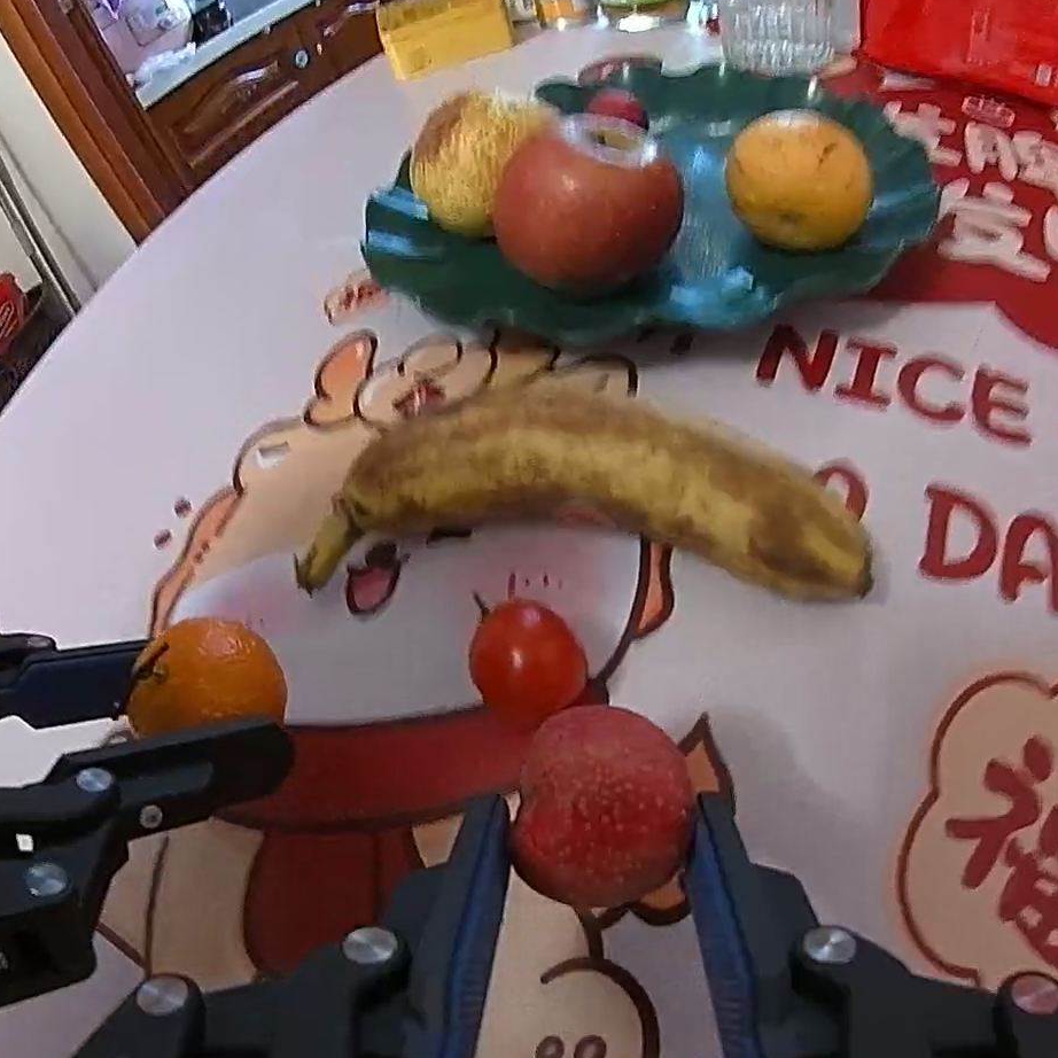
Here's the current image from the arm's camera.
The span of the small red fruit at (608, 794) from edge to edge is 2.7cm.
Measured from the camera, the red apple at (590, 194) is 19.0cm away.
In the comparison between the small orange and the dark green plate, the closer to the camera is the small orange.
